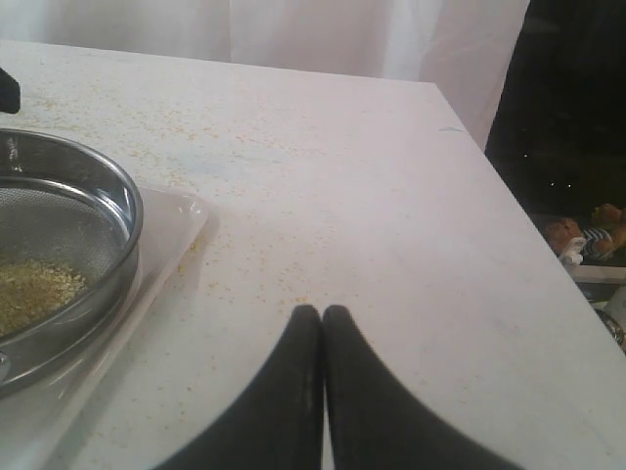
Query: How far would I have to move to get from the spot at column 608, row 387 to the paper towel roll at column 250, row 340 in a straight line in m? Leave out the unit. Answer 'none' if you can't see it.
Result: none
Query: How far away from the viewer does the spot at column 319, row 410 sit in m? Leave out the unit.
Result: 0.095
